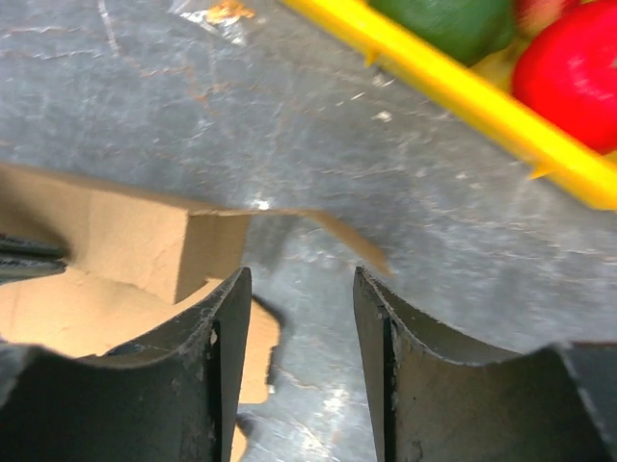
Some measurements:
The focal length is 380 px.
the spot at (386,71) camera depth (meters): 0.254
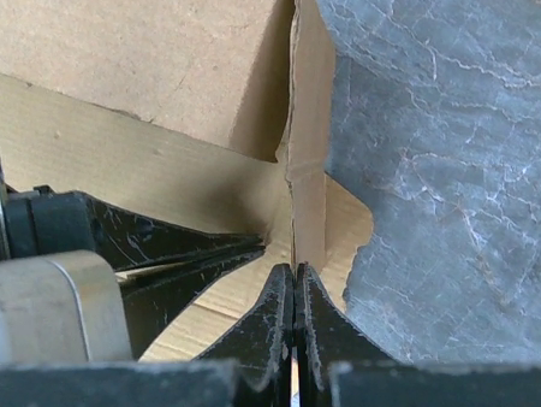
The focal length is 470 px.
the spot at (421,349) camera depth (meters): 0.219
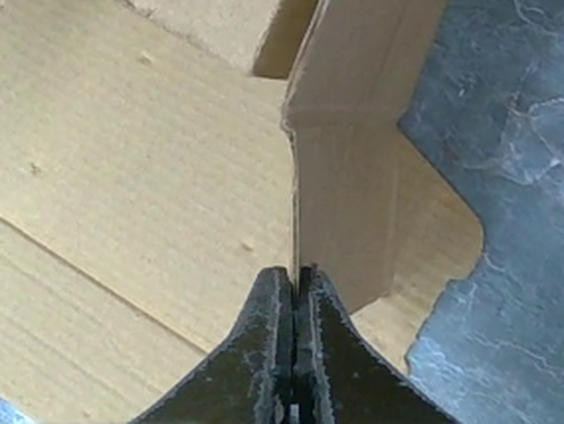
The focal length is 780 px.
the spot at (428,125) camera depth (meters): 0.205
